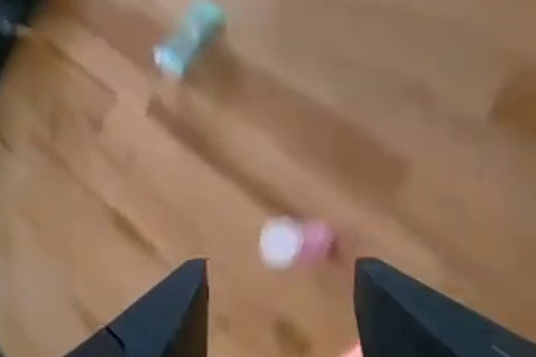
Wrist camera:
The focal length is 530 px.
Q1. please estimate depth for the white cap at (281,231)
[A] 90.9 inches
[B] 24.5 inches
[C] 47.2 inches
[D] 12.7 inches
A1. D

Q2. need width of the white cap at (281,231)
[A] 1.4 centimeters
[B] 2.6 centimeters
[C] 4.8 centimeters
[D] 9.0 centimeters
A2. B

